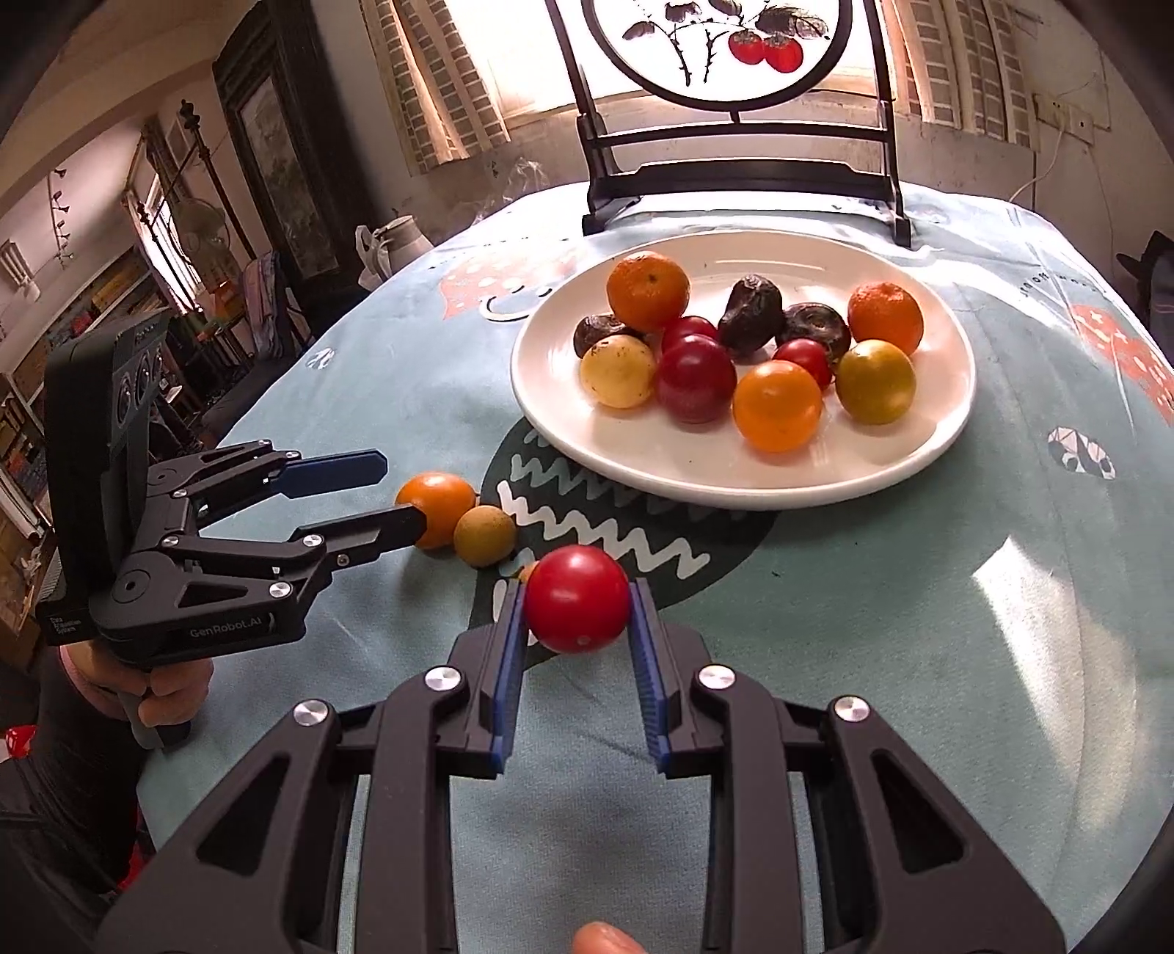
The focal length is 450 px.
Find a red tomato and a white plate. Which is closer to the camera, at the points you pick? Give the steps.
Red tomato: pixel (577, 607), depth ≈ 10.4 cm
White plate: pixel (637, 448), depth ≈ 20.6 cm
Compare the depths: 10.4 < 20.6
Closer: red tomato
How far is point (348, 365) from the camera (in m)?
0.37
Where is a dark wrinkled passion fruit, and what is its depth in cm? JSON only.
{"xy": [752, 319], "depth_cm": 20.7}
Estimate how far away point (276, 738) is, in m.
0.05
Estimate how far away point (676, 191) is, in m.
0.44
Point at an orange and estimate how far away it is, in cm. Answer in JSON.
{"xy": [646, 282], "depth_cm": 21.5}
